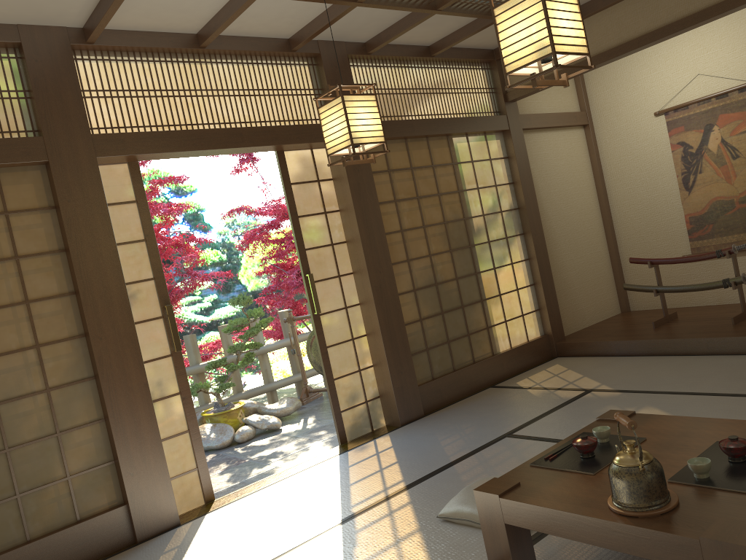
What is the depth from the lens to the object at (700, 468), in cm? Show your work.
Opposite edges: (687, 464), (711, 464)
Actual span across the view ≈ 8.2 cm
Span in pixels = 711 − 687 = 24 px
Focal length ≈ 650 px
Depth = focal length × actual span / span in pixels = 650 × 8.2 / 24 = 222.1 cm
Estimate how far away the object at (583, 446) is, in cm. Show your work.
Opposite edges: (572, 444), (597, 444)
Actual span across the view ≈ 10.3 cm
Span in pixels = 597 − 572 = 25 px
Depth = focal length × actual span / span in pixels = 650 × 10.3 / 25 = 267.8 cm
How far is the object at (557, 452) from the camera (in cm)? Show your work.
Opposite edges: (544, 459), (572, 445)
Actual span across the view ≈ 13.4 cm
Span in pixels = √((572 − 544)² + (459 − 445)²) = 31 px
Depth = focal length × actual span / span in pixels = 650 × 13.4 / 31 = 281.0 cm
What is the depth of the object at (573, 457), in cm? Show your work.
Opposite edges: (531, 466), (618, 442)
Actual span across the view ≈ 37.2 cm
Span in pixels = √((618 − 531)² + (466 − 442)²) = 90 px
Depth = focal length × actual span / span in pixels = 650 × 37.2 / 90 = 268.7 cm
